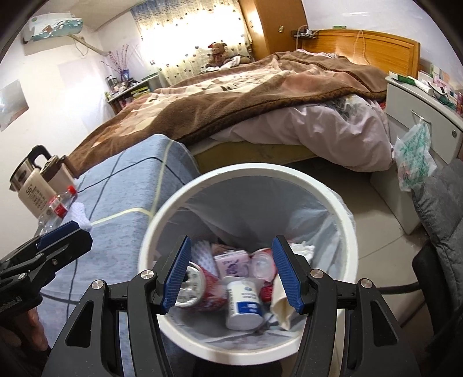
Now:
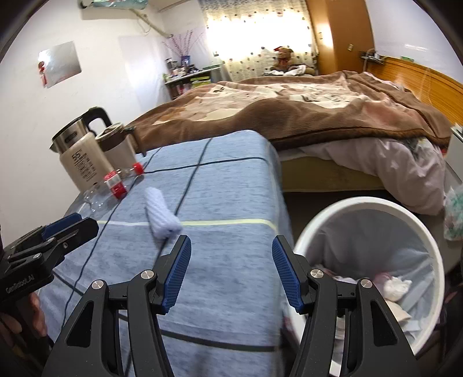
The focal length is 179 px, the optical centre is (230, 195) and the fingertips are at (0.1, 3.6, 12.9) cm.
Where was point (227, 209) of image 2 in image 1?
[117, 206]
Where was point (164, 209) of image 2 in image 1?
[81, 216]
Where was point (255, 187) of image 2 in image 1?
[139, 183]
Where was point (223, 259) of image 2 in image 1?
[108, 243]
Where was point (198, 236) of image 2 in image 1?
[98, 230]
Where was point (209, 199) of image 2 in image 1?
[109, 201]
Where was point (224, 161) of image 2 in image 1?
[126, 168]
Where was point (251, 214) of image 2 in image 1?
[130, 205]
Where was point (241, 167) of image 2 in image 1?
[135, 169]
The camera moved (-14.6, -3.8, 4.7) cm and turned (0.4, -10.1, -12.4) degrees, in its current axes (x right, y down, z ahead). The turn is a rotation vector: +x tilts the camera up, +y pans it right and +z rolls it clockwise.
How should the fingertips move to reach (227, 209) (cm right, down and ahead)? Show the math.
In image 1: (117, 206)
Lens distortion: too large to triangulate
Depth by eye ≈ 25.5 cm
Right of the camera = (x - centre x) · depth / focal length = (227 - 230) · 25.5 / 179 = -0.4 cm
Down from the camera = (y - centre y) · depth / focal length = (209 - 195) · 25.5 / 179 = 2.0 cm
From the fingertips = (right, down, depth) - fingertips = (-0.4, 2.0, 25.5) - (0.1, 3.6, 12.9) = (-0.5, -1.6, 12.6) cm
Between the fingers? no
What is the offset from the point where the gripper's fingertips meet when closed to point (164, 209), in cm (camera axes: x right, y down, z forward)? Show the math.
In image 1: (81, 216)
Lens distortion: too large to triangulate
Depth by eye ≈ 25.0 cm
Right of the camera ≈ -9.7 cm
Down from the camera ≈ 2.1 cm
From the fingertips = (right, down, depth) - fingertips = (-9.7, 2.1, 25.0) - (0.1, 3.6, 12.9) = (-9.8, -1.5, 12.1) cm
Between the fingers? no
